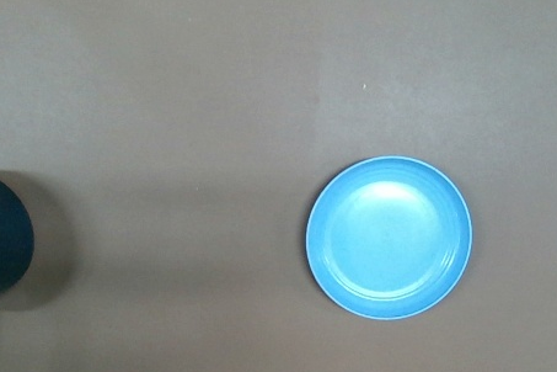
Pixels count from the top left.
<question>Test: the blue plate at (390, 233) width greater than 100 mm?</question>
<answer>Yes</answer>
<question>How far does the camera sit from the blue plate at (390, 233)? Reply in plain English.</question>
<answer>580 mm or so.</answer>
